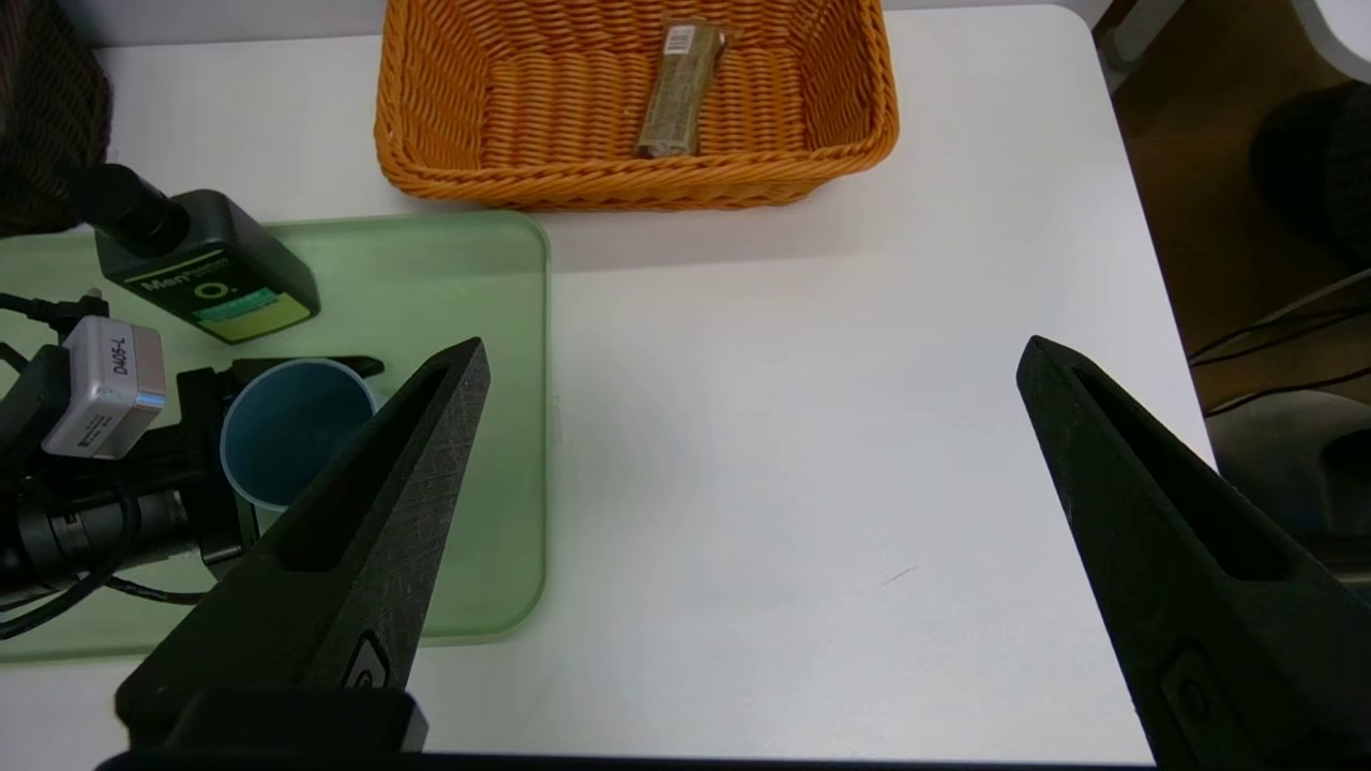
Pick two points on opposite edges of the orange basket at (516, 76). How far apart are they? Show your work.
Real size ~ 29.6 cm
Edges: (378, 104), (895, 104)
Size in the image = 895 - 378 = 517 px
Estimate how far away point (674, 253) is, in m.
0.47
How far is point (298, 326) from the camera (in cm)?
44.7
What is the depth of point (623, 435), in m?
0.43
